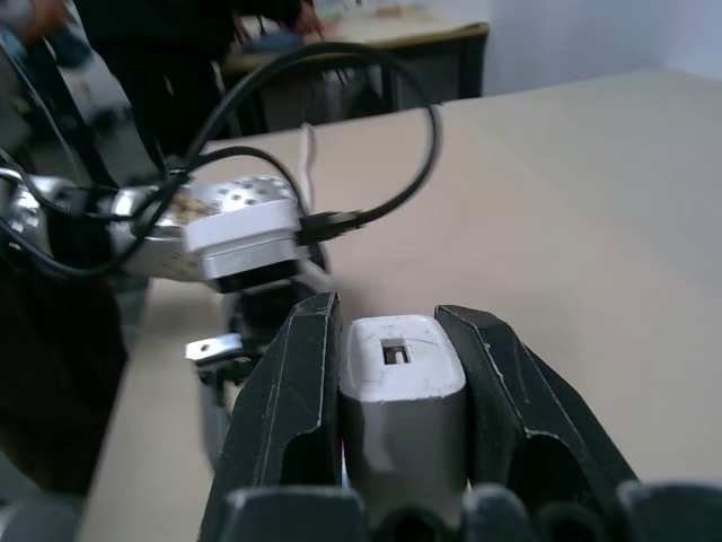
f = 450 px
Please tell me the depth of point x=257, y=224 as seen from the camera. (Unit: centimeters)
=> 19.9cm
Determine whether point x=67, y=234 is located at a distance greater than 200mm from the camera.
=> yes
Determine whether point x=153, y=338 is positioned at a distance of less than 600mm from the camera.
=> yes
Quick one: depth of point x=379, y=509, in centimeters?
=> 7.5cm
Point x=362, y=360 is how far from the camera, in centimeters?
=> 8.0cm
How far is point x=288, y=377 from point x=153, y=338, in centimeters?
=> 30.1cm
